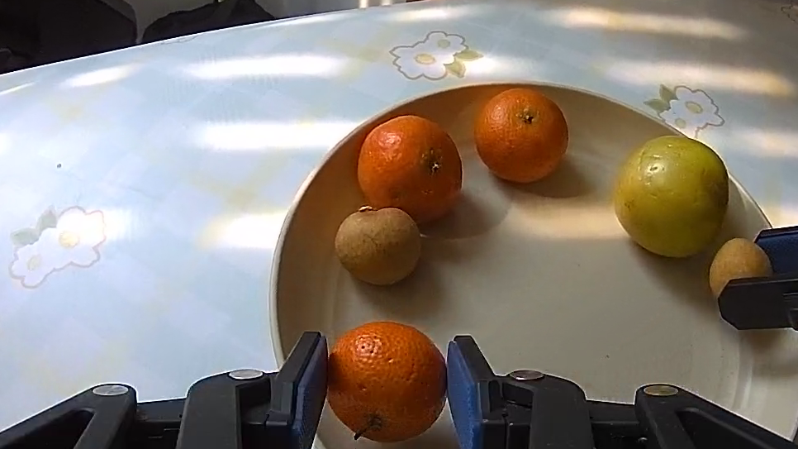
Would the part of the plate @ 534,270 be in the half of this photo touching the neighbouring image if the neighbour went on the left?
no
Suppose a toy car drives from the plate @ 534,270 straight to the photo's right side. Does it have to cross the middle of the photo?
no
